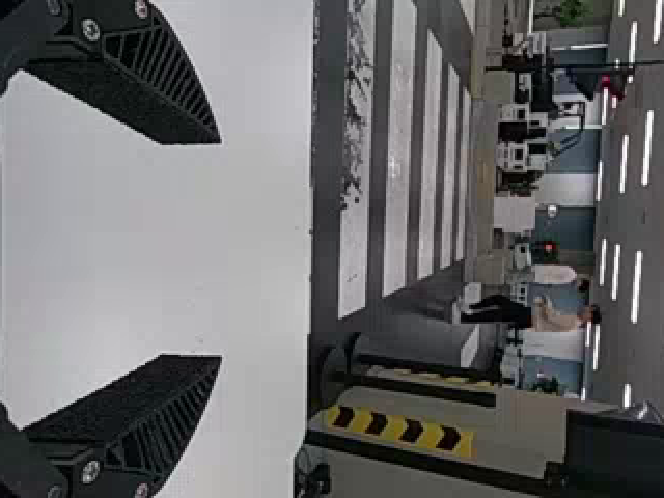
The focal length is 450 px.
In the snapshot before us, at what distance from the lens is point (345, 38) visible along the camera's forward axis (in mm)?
2417

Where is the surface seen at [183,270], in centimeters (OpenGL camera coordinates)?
(-13.5, -2.0, -43.1)

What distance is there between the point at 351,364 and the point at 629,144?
8.629 meters

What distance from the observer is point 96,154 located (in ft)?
1.137

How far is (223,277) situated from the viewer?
481mm

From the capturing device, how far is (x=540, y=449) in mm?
2033

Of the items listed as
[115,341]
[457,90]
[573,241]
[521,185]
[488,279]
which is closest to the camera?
[115,341]

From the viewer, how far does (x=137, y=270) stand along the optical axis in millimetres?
386

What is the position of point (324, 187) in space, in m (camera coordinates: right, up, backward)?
(-0.031, 0.313, -2.315)

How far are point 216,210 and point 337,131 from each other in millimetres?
2028

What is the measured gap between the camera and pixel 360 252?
2.791 metres

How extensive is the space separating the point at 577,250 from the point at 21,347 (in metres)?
13.739

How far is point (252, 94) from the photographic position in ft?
1.656

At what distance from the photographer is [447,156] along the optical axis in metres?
4.891

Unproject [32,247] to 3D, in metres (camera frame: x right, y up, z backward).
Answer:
(-0.194, 0.001, -0.311)

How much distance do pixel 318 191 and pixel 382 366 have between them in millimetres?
1190

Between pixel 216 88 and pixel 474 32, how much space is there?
6496mm

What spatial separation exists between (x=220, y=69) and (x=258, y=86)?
0.063m

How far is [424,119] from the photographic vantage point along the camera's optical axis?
391.2 cm

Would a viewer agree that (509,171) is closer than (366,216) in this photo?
No

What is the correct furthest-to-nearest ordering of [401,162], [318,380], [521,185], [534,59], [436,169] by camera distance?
[521,185] > [534,59] > [436,169] > [401,162] > [318,380]

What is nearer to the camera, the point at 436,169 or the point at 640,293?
the point at 436,169

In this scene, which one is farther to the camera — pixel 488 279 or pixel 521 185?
pixel 521 185
